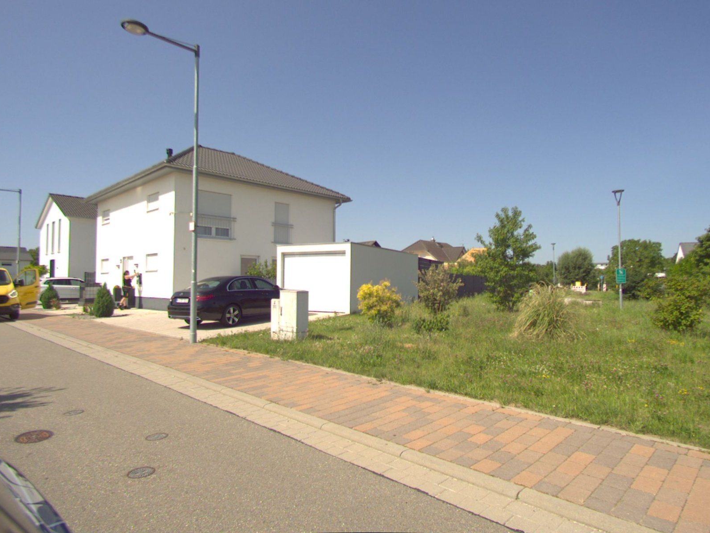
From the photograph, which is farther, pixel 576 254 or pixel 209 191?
pixel 576 254

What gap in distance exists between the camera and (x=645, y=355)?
7.66 m

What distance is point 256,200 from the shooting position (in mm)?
21318

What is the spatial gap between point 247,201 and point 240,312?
926 centimetres

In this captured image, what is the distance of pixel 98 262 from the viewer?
84.8 feet

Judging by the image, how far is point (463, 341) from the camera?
30.9 feet

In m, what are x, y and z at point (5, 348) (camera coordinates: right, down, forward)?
(-7.65, 1.75, 10.00)

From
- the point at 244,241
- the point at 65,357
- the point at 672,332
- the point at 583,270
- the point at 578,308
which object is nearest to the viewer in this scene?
the point at 65,357

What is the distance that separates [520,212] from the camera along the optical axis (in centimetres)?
1869

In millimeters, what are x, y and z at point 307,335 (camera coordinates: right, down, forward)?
(-920, 1321, 8753)

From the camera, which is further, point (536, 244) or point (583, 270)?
point (583, 270)

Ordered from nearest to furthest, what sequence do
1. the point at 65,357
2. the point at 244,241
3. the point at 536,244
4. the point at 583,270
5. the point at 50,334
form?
1. the point at 65,357
2. the point at 50,334
3. the point at 536,244
4. the point at 244,241
5. the point at 583,270

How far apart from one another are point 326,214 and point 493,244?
9.50 meters

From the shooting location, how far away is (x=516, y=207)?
59.2ft

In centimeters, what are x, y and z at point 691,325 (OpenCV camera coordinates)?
(820, 139, 1050)

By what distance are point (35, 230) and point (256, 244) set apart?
85.1 ft

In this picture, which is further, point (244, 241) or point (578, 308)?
point (244, 241)

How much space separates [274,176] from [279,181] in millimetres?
1555

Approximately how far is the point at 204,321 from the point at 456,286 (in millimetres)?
7713

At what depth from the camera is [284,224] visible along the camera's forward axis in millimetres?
22464

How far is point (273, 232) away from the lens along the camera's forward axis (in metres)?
22.0

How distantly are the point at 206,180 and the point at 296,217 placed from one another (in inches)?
196

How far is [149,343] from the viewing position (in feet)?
33.5
